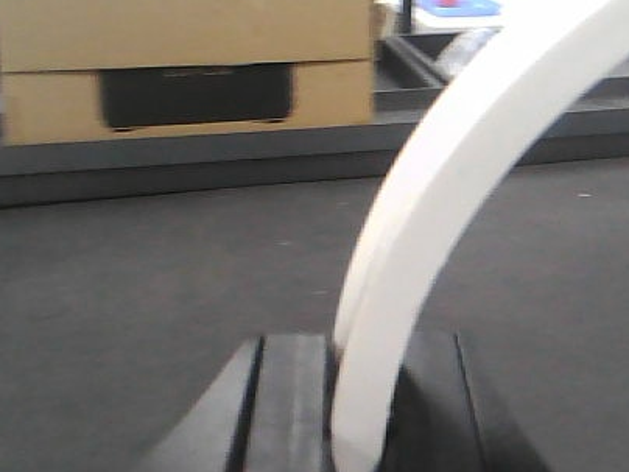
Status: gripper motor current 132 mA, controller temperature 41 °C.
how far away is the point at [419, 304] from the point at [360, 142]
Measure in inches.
35.9 in
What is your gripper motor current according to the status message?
132 mA
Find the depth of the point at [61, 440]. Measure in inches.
23.3 in
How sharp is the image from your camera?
The image is soft and somewhat blurry, with little fine detail visible.
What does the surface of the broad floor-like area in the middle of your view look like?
It is a mostly plain dark grey with a few faint, small light specks.
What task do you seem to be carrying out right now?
Holding or handling a white curved strip
